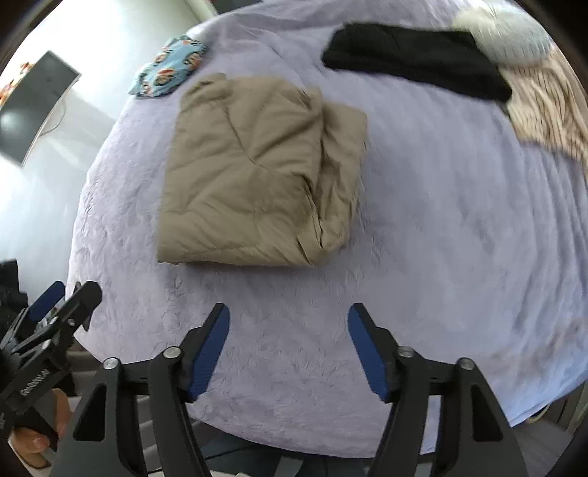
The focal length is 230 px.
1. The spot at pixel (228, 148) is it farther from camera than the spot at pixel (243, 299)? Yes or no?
no
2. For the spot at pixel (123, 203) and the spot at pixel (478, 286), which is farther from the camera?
spot at pixel (123, 203)
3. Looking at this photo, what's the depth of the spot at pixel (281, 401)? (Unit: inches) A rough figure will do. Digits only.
10
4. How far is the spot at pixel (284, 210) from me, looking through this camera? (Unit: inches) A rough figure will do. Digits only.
10
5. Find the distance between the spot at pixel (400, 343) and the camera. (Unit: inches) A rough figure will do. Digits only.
9
